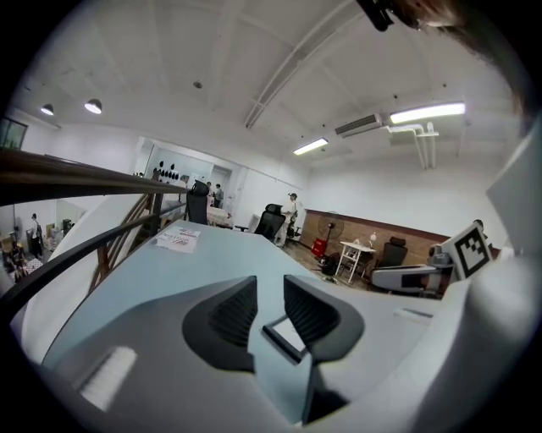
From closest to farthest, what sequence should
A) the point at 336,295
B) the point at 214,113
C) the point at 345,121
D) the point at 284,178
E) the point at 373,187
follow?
1. the point at 336,295
2. the point at 345,121
3. the point at 373,187
4. the point at 214,113
5. the point at 284,178

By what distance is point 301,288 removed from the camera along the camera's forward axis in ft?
0.258

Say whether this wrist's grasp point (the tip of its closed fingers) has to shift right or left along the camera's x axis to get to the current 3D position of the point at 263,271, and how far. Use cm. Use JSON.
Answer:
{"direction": "left", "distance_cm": 4.4}

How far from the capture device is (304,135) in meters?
3.336

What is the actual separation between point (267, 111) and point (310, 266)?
3.919 metres

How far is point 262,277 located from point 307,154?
174.23 inches

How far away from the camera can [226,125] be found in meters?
3.259

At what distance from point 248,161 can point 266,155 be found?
654 mm

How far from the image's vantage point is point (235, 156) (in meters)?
3.546

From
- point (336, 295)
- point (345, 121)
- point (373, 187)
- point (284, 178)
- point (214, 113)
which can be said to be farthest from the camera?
point (284, 178)

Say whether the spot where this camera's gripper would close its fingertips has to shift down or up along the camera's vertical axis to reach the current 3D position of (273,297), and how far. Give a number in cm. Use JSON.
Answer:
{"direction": "down", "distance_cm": 21.7}

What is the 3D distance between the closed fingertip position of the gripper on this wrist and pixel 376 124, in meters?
2.595

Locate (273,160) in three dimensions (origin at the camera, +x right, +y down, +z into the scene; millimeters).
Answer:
(34, -1804, 4097)

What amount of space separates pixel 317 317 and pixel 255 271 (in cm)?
49.4

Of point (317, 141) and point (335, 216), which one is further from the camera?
point (335, 216)

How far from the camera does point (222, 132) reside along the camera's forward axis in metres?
3.244

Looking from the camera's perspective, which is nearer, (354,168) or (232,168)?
(354,168)

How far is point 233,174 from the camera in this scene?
485.6 cm

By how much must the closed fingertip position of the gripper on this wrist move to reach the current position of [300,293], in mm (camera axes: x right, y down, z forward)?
(12, 2, -31)

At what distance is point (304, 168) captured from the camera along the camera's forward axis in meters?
4.687

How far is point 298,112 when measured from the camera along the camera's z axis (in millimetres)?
2533

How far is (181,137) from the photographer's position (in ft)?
9.042

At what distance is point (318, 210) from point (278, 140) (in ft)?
9.105

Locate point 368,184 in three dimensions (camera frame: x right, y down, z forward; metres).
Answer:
(2.492, -0.743, 2.775)

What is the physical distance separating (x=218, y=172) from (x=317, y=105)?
4401 millimetres

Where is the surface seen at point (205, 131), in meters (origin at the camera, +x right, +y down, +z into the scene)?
(-1.909, -2.356, 3.020)

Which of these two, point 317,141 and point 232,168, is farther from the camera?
point 232,168
